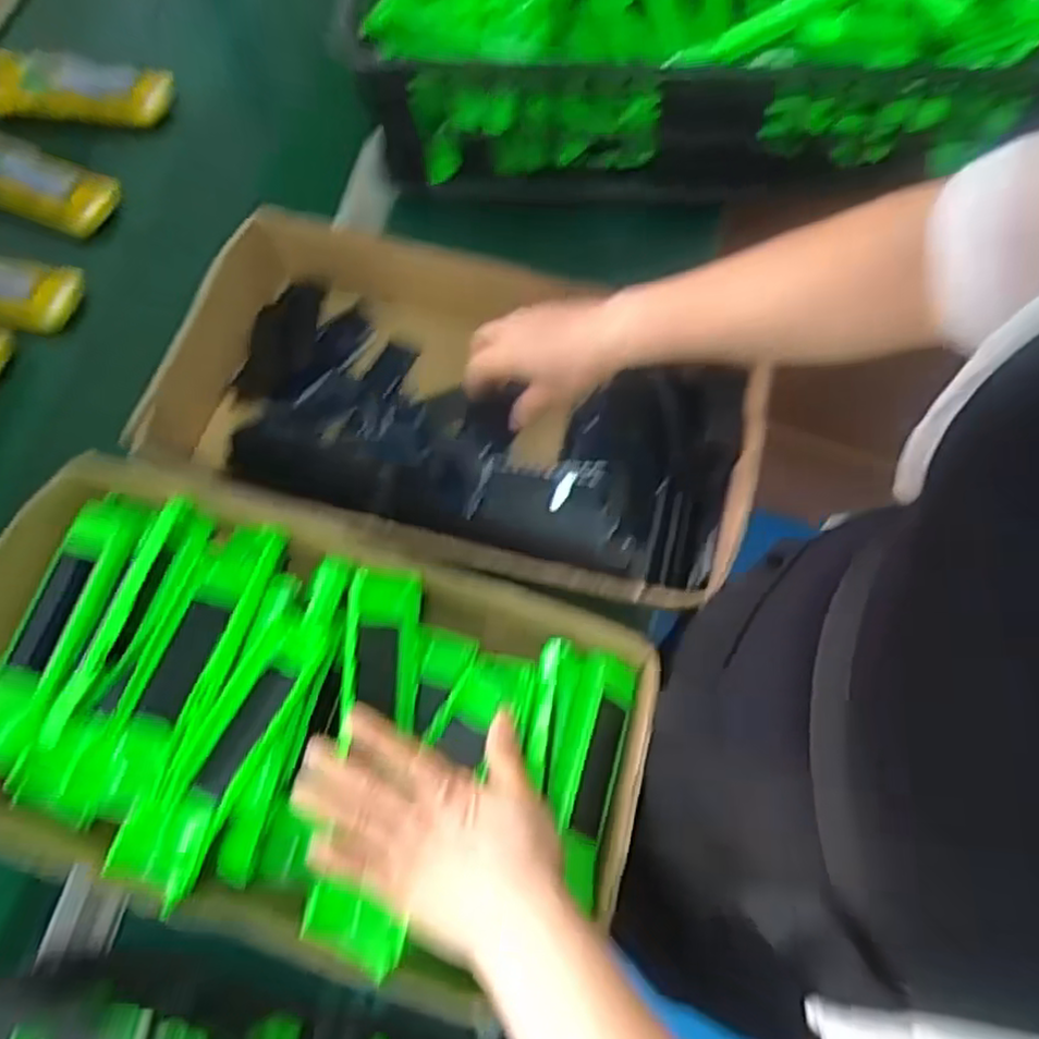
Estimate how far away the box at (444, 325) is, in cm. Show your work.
Edge pixels: (173, 336), (758, 492)
Physical span ≈ 45.4 cm
Span in the image = √((758 - 173)² + (492 - 336)²) = 605 px
Focal length ≈ 750 px
Depth = focal length · physical span / span in the image = 750 · 45.4 / 605 = 56.3 cm
